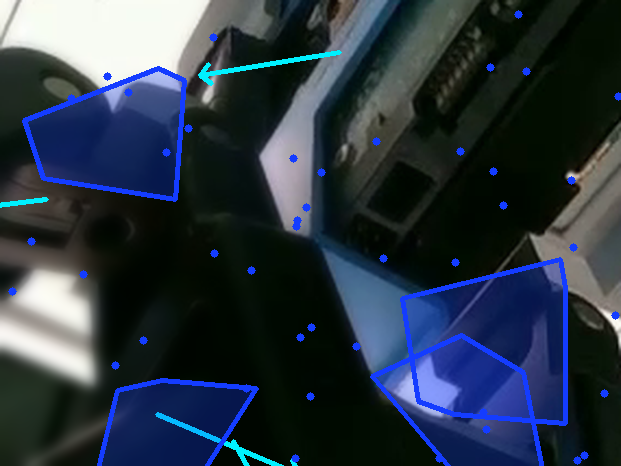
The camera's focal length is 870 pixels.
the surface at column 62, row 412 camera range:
138.6cm
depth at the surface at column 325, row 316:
8.8cm
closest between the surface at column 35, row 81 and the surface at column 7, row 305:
the surface at column 35, row 81
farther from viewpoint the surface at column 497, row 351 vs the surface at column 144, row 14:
the surface at column 144, row 14
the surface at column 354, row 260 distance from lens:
11.2cm
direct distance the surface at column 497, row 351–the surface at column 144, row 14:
16.5cm
